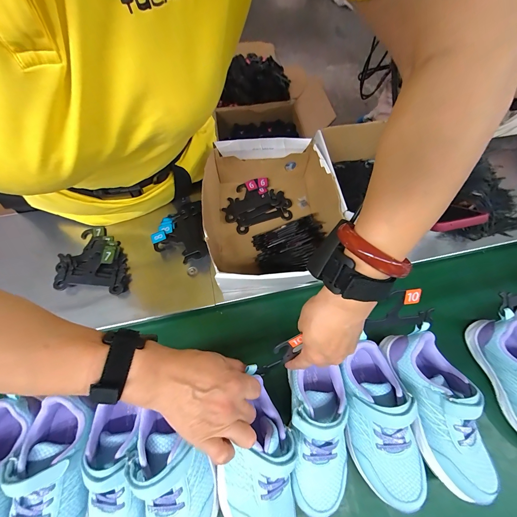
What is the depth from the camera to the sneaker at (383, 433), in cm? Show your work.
Edge pixels: (365, 333), (390, 506)
Physical span across the view ~ 22.1 cm
Span in the image = sqrt((390 - 365)**2 + (506 - 333)**2) = 175 px
Focal length ~ 260 px
Depth = focal length * physical span / span in the image = 260 * 22.1 / 175 = 32.8 cm
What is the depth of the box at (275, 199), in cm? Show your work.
Edge pixels: (277, 138), (277, 291)
Physical span across the view ~ 25.3 cm
Span in the image = 291 - 138 = 153 px
Depth = focal length * physical span / span in the image = 260 * 25.3 / 153 = 43.0 cm
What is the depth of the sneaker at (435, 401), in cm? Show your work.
Edge pixels: (416, 326), (485, 505)
Physical span across the view ~ 24.4 cm
Span in the image = sqrt((485 - 416)**2 + (505 - 326)**2) = 192 px
Depth = focal length * physical span / span in the image = 260 * 24.4 / 192 = 33.0 cm
